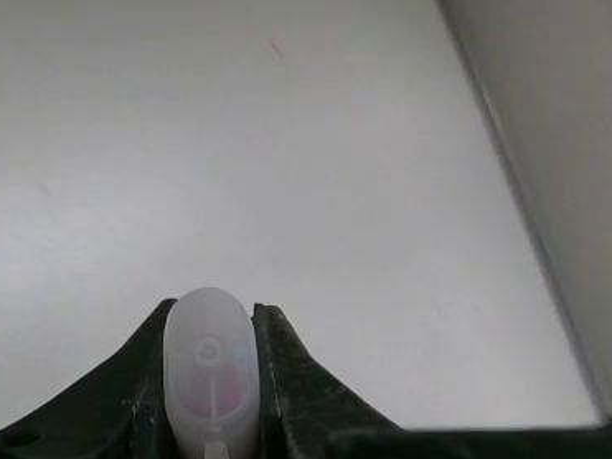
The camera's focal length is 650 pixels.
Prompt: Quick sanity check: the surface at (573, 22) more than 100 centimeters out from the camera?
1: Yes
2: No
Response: 2

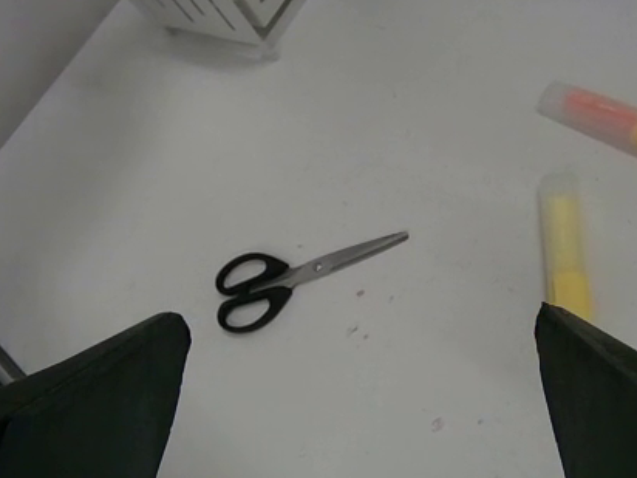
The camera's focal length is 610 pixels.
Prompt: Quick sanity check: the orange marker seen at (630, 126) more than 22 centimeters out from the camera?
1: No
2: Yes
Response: 2

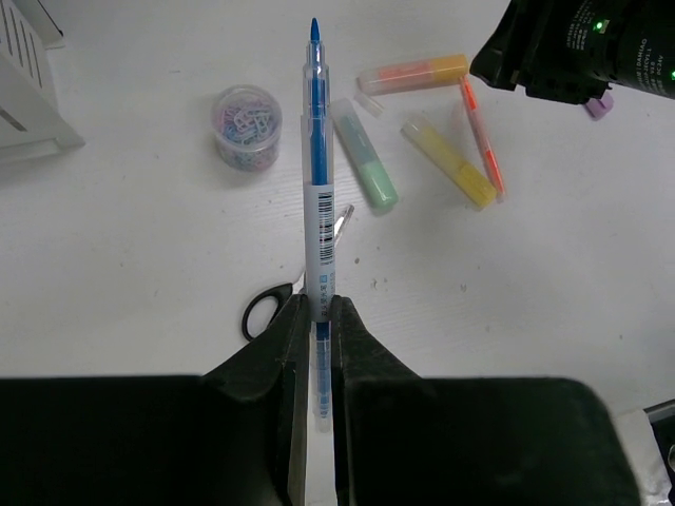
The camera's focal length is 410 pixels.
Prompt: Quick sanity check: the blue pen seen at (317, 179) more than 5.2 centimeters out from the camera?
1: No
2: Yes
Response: 2

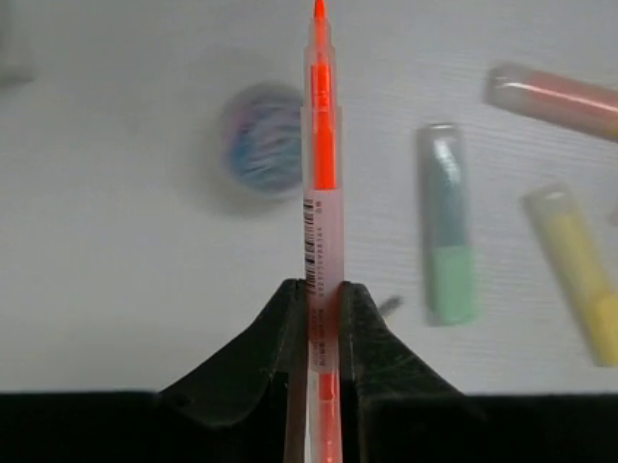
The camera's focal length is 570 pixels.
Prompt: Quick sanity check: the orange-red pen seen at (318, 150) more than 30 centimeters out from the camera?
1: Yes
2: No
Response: 2

